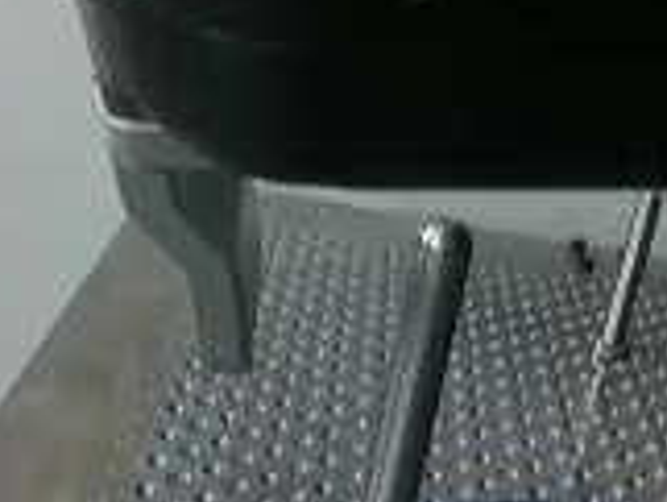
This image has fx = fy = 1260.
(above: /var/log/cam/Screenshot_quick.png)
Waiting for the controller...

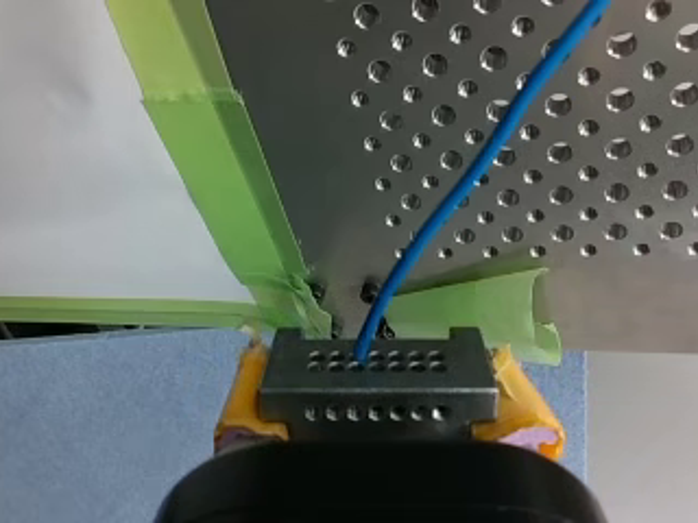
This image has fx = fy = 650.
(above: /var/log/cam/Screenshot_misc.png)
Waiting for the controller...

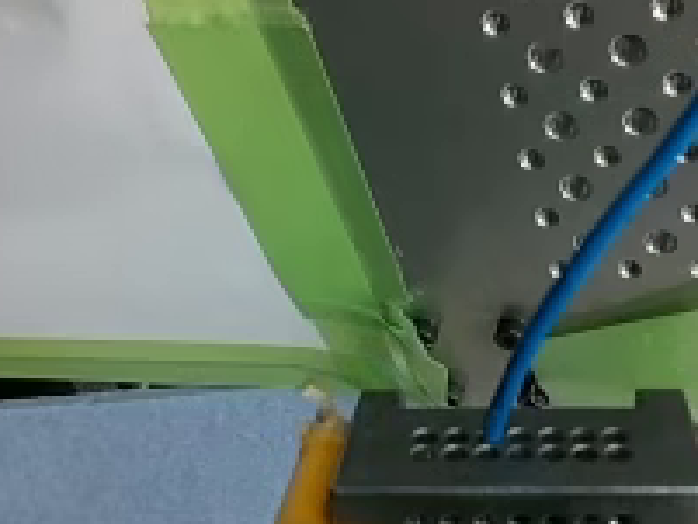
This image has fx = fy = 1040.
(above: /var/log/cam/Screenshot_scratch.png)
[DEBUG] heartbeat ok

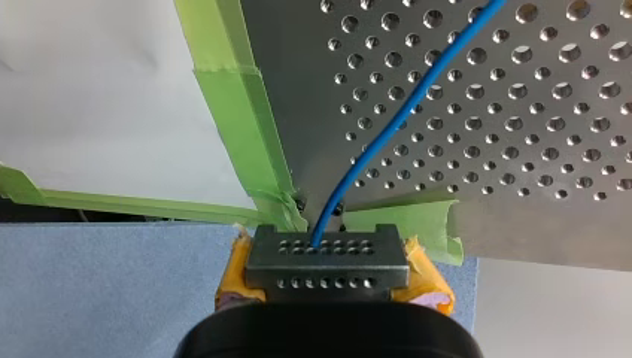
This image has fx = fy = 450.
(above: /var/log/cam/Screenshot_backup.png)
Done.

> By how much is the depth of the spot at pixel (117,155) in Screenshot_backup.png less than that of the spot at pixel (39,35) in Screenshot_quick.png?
0.819 m
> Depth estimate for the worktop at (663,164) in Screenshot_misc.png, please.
0.239 m
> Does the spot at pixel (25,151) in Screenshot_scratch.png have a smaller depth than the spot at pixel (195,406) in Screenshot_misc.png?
Yes
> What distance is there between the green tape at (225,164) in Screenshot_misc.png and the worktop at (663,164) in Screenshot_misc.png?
0.177 m
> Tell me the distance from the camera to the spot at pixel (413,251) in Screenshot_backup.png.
0.123 m
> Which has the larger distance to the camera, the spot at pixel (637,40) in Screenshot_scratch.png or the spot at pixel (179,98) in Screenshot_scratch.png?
The spot at pixel (179,98) in Screenshot_scratch.png
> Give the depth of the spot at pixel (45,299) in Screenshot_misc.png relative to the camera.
0.417 m
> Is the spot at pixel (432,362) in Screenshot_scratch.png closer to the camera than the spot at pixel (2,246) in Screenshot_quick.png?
Yes
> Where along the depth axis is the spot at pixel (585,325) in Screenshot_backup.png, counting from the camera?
0.590 m
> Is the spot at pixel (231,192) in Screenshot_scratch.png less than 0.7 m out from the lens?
Yes
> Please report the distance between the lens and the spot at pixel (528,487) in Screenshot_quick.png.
0.467 m
